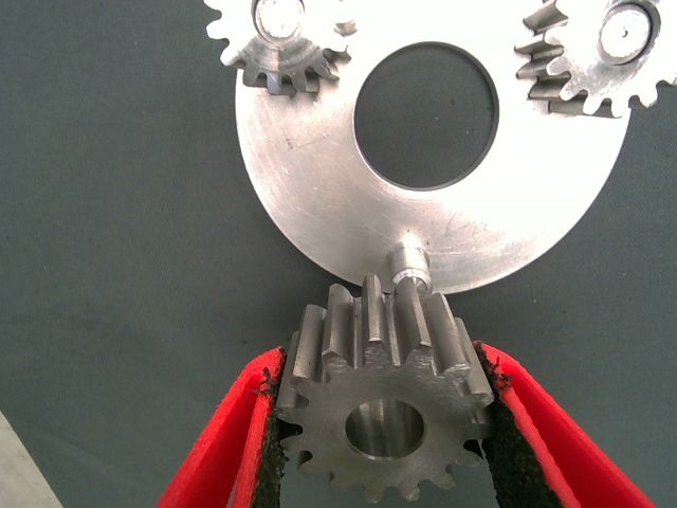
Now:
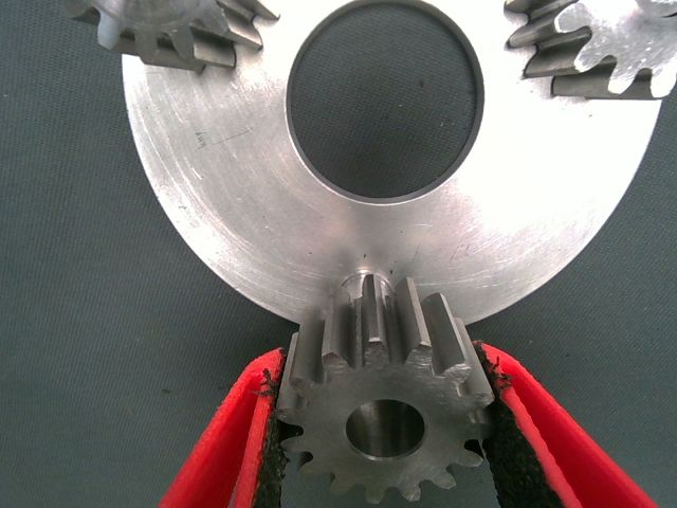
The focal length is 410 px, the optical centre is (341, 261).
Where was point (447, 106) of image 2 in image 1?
[472, 119]
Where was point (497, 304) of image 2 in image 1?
[508, 268]
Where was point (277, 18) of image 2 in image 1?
[351, 58]
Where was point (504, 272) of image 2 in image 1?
[513, 243]
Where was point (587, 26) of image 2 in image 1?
[568, 71]
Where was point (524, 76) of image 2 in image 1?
[528, 98]
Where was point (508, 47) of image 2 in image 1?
[517, 77]
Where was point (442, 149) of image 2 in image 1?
[467, 151]
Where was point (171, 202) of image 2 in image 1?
[264, 190]
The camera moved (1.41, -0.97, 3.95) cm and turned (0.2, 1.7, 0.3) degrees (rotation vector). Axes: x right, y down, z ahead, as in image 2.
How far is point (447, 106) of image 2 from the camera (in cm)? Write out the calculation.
Same point in image 1: (472, 119)
Lens distortion: small
With the camera's turn undone = (472, 119) rotated by (-0.2, -1.7, -0.3) degrees = (458, 121)
Parallax in y = 121 - 106 = 15 px
Pixels from centre = 121 - 261 = -140 px
Depth = (focal length * move down - pixels from centre * move ahead) / parallax = (410 * (-0.97) - (-140) * 3.95) / 15 = (-397.7 - (-553)) / 15 = 155.3 / 15 = 10.4 cm
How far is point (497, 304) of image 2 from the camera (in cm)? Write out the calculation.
Same point in image 1: (508, 268)
Lens distortion: small
With the camera's turn undone = (508, 268) rotated by (-0.2, -1.7, -0.3) degrees = (494, 269)
Parallax in y = 269 - 304 = -35 px
Pixels from centre = 269 - 261 = 8 px
Depth = (focal length * move down - pixels from centre * move ahead) / parallax = (410 * (-0.97) - 8 * 3.95) / (-35) = (-397.7 - 31.6) / (-35) = -429.3 / (-35) = 12.3 cm
